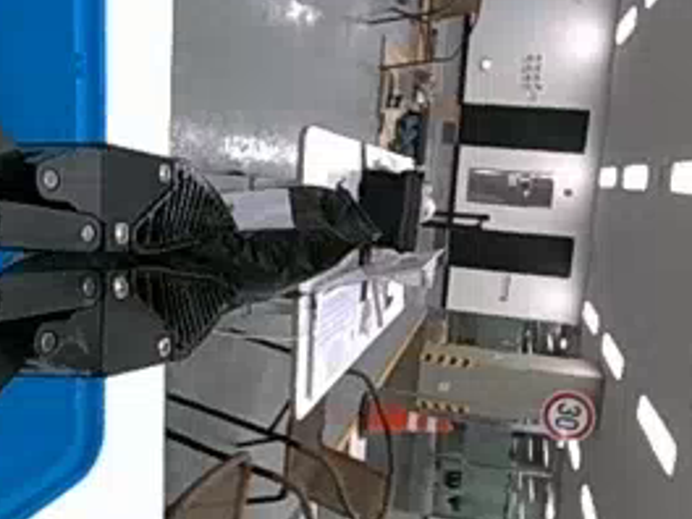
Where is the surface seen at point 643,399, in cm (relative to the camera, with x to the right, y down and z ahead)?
(294.4, 139.4, 529.5)

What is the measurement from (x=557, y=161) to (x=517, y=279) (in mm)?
2041

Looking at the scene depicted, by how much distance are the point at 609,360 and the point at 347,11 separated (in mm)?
5439

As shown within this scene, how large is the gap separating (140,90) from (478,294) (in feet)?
30.62

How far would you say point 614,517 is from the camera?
19.375 ft

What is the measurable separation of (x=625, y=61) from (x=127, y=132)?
8476 millimetres

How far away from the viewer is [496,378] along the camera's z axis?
7.27 metres

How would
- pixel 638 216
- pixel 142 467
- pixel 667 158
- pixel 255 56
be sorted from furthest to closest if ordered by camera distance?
pixel 638 216
pixel 667 158
pixel 255 56
pixel 142 467

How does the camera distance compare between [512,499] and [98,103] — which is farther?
[512,499]

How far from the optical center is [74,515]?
1.619 feet

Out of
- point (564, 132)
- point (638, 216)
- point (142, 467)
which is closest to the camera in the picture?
point (142, 467)

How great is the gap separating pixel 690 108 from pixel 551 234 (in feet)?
14.57

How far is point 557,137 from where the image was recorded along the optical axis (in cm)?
882.2

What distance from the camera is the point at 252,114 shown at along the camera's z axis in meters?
2.52

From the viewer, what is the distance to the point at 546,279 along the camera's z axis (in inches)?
358.93

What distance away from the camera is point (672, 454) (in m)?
4.38

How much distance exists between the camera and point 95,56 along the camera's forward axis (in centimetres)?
34.4

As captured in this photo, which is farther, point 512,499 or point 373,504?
point 512,499

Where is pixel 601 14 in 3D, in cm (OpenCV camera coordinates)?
(401.2, -386.2, 845.8)

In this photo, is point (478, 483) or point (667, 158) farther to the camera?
point (478, 483)

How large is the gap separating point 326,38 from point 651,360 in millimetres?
4230

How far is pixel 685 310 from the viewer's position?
4.39 m

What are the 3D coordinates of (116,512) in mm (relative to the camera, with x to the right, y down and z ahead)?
(-206, 231, 541)
